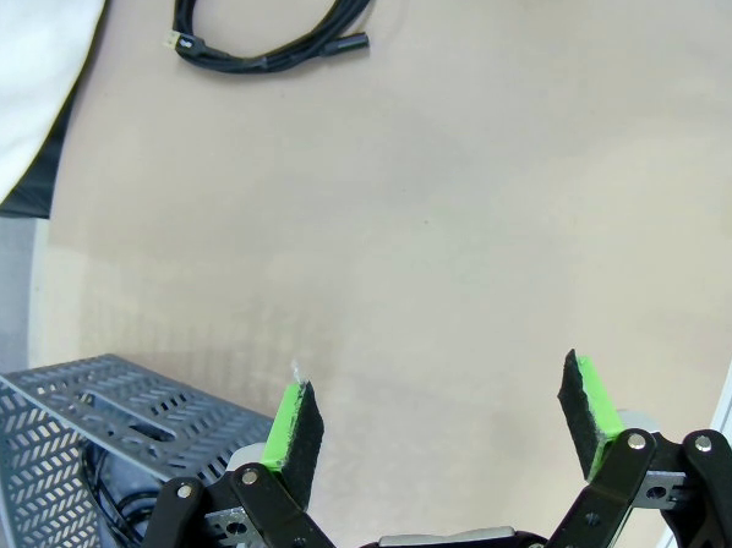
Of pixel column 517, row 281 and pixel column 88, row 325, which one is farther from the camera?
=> pixel column 88, row 325
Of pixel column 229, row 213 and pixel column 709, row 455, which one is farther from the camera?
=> pixel column 229, row 213
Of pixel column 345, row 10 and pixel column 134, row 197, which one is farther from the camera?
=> pixel column 134, row 197
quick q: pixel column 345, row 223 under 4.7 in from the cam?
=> nope
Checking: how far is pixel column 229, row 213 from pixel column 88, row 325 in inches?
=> 7.0
